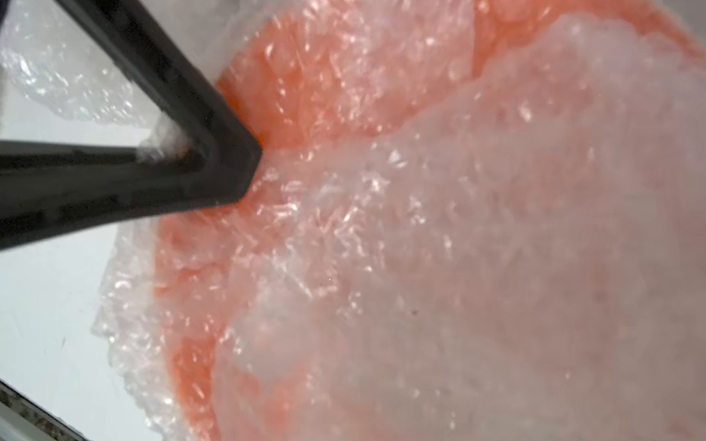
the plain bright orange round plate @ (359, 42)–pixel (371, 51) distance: 3 mm
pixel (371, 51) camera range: 118 mm
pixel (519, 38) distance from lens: 119 mm
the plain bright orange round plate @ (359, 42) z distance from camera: 118 mm
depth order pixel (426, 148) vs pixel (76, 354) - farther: pixel (76, 354)
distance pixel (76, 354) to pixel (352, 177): 197 mm
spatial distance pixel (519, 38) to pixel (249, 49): 61 mm
